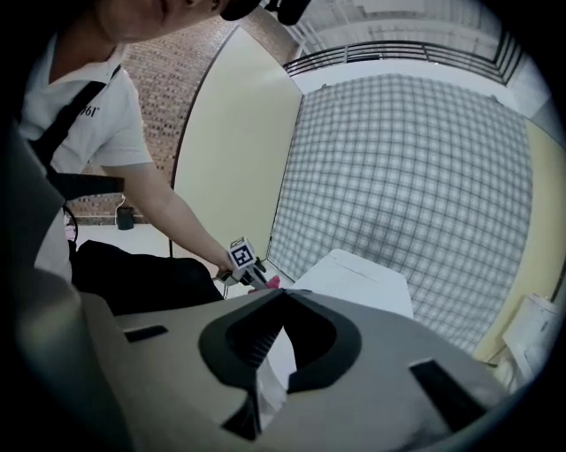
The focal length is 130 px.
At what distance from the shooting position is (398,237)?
56.6cm

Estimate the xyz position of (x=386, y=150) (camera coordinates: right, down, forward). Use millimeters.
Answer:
(577, -410, 576)

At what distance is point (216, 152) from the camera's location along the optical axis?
63.7 centimetres

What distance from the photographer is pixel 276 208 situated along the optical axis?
119.6 cm

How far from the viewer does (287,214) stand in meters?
1.104

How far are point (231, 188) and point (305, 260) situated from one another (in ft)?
2.352

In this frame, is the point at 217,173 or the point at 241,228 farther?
the point at 241,228

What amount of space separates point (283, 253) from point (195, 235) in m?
0.866

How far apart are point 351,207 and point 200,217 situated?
0.883 meters

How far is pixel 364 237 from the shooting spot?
68.3cm

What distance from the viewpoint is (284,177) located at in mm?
1149

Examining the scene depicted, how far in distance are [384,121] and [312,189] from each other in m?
0.652

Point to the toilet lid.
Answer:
[354, 274]

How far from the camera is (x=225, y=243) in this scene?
0.887m

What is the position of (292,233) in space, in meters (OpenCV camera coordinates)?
(0.072, 0.078, 1.062)

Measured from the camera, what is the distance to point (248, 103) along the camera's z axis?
0.655m

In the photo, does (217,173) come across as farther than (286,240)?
No

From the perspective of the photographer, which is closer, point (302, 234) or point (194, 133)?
point (194, 133)
